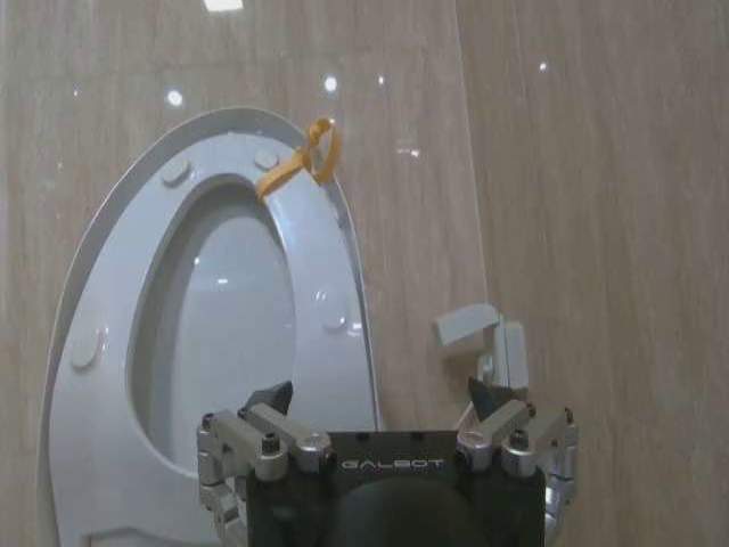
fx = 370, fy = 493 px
Report the depth value at the spot at 685,446. Roughly is fine.
374 mm

Does this frame include the raised lid? Yes or no?
yes

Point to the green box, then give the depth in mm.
I'd need a view that shows the green box, and this one doesn't.

Estimate the distance from the camera to the spot at 70,425. Roughly is fine.
407 mm

